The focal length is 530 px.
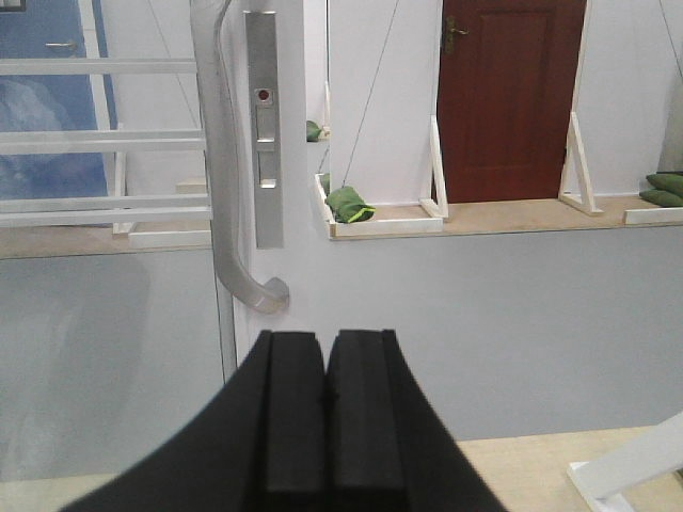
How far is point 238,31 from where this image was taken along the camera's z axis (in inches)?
17.49

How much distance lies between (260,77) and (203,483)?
1.399 feet

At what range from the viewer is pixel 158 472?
70mm

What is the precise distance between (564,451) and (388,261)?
138.7cm

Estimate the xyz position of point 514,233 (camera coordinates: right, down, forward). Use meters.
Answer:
(1.067, -0.001, 2.980)

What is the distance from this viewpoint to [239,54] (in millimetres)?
449

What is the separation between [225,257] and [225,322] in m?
0.080

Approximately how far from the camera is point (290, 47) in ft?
1.527

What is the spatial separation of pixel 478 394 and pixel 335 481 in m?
1.662

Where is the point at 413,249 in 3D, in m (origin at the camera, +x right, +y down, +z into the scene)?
(0.464, 0.084, 2.795)

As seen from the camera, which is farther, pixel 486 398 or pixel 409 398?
pixel 486 398

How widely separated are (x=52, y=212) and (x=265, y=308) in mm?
223

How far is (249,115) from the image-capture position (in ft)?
1.519

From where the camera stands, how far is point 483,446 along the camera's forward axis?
4.457 feet

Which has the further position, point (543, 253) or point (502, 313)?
point (543, 253)

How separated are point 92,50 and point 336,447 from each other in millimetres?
493

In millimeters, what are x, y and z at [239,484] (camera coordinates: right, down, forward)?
(-11, 32, 68)

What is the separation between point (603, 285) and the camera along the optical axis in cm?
233.0

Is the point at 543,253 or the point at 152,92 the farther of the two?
the point at 543,253

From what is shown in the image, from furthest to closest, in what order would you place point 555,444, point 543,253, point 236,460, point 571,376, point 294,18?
point 543,253 > point 571,376 > point 555,444 > point 294,18 > point 236,460

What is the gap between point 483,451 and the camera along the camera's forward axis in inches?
52.63

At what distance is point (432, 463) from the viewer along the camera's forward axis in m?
0.076

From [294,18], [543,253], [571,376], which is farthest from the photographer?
[543,253]
